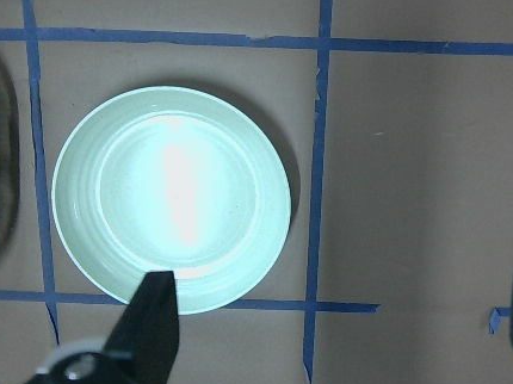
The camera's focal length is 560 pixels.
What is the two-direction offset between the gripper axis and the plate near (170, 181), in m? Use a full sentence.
The in-plane displacement from the gripper axis to the plate near (170, 181) amounts to 0.132 m to the left and 0.055 m down.
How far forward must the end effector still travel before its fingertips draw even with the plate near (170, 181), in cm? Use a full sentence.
Depth-wise, along the approach, the plate near (170, 181) lies in front of the fingers by 31.0 cm.
